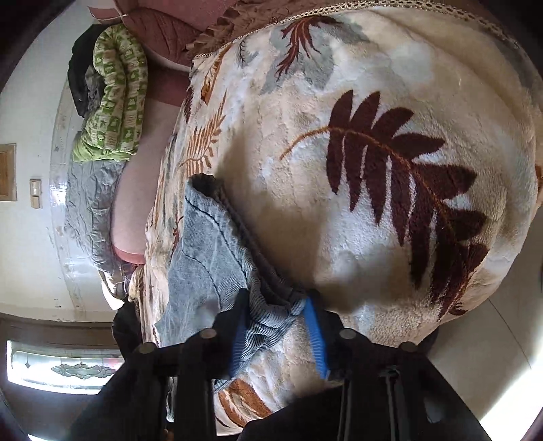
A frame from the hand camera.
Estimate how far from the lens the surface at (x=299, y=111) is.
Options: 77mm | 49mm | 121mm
121mm
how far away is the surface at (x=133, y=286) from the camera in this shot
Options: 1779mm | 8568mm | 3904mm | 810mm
810mm
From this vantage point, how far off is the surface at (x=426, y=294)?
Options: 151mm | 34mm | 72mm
72mm
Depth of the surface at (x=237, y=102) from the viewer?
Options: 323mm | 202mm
202mm
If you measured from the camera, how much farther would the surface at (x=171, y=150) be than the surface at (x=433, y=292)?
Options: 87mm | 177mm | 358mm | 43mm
358mm
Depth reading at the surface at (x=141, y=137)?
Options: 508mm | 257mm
508mm
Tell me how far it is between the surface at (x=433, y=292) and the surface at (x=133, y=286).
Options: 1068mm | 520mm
1068mm
